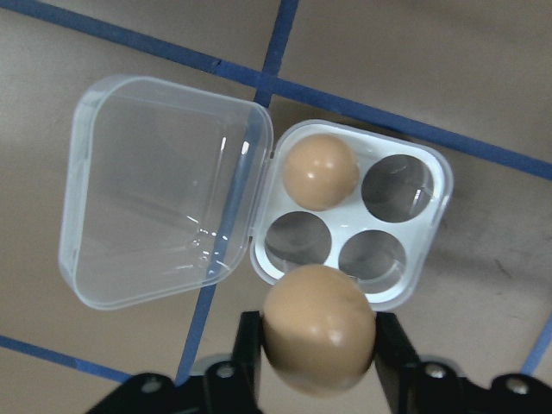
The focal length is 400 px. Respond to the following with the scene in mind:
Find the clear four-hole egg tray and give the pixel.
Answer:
(348, 216)

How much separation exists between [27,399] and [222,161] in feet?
0.823

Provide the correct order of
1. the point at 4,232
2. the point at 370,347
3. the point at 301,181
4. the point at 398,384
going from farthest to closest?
1. the point at 4,232
2. the point at 301,181
3. the point at 370,347
4. the point at 398,384

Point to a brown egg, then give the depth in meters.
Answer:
(320, 329), 0.136 meters

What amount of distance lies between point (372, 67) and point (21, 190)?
24.5cm

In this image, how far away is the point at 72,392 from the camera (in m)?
0.312

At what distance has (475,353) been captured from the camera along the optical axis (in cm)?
29.0

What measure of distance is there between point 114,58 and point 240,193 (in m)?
0.114

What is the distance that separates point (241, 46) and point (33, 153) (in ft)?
0.511

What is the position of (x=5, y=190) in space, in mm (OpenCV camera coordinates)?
(-187, -12, 272)

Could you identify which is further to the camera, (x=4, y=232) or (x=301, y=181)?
(x=4, y=232)

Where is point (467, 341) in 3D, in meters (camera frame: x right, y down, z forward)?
(0.135, 0.097, 0.288)

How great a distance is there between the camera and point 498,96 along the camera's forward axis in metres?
0.245

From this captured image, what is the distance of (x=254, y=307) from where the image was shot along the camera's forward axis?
0.945 feet

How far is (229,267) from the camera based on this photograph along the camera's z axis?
0.275 metres

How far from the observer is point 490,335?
0.286 m

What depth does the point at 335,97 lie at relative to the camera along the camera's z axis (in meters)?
0.249

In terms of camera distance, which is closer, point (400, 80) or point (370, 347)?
point (370, 347)

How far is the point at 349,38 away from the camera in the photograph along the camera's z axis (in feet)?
0.786
